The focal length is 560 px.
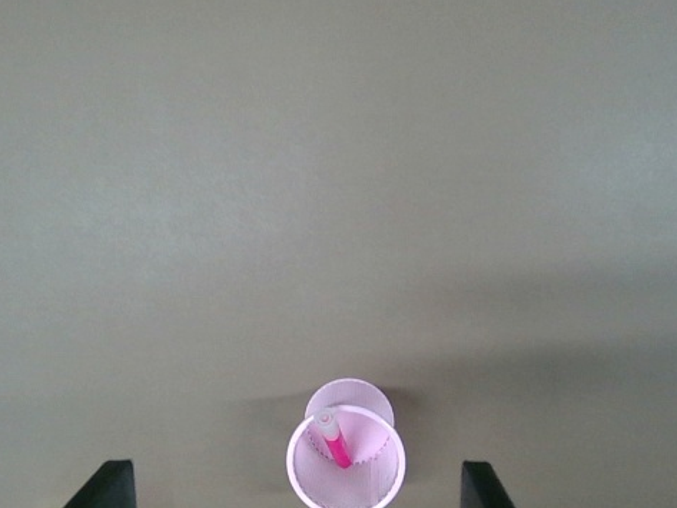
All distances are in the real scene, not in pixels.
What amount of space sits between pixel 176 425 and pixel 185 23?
0.37 meters

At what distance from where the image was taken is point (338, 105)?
1.657 feet

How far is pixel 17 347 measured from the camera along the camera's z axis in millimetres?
521

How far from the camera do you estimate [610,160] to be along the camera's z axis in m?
0.49

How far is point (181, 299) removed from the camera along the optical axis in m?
0.51

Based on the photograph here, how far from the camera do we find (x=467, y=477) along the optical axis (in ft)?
0.46

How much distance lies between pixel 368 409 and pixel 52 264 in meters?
0.33

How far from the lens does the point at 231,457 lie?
0.51 metres

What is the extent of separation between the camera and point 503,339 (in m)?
0.50

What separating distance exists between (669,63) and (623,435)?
0.33m

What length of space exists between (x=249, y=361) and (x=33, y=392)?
0.702 ft

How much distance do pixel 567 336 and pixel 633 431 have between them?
0.351 feet

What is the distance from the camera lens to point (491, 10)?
1.634ft

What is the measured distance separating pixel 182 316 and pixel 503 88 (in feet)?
1.17

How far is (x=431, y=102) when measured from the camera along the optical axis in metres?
0.50

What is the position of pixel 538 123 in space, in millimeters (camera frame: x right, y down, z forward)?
(177, -115, 498)

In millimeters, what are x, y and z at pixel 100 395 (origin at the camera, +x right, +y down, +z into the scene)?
(-227, 136, 518)

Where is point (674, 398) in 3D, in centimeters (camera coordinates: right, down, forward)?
(30.5, 13.1, 49.6)
